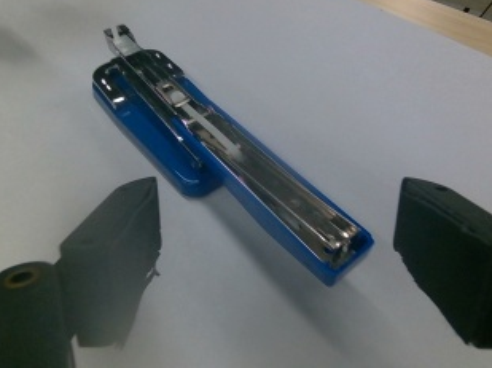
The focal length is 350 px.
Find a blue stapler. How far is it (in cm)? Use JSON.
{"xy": [203, 150], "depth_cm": 17.0}
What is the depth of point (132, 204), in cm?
8.1
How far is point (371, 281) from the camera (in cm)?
15.4
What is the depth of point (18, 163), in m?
0.207
